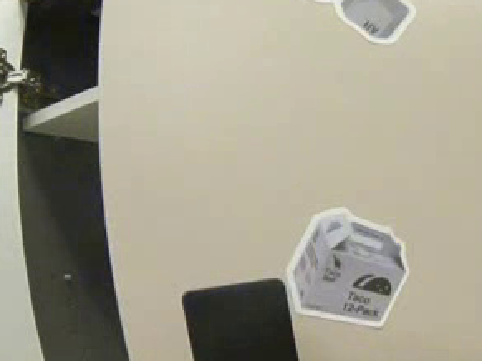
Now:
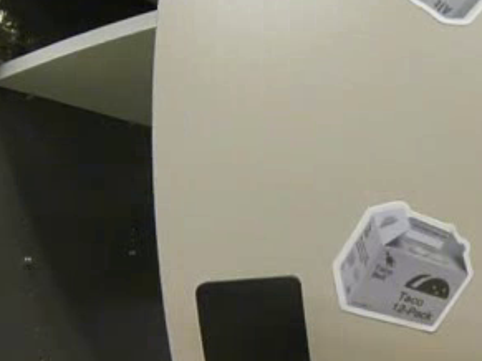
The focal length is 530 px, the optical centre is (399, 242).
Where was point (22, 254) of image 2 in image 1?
[62, 272]
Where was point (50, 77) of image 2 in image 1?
[74, 121]
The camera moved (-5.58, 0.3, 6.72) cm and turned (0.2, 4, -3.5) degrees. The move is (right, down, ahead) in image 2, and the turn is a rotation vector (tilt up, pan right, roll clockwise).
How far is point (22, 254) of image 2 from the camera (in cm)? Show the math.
Match in image 1: (62, 272)
Lens distortion: too large to triangulate
Depth ≈ 36.0 cm
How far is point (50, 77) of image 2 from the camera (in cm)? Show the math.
Match in image 1: (74, 121)
Lens distortion: too large to triangulate
Depth ≈ 35.0 cm
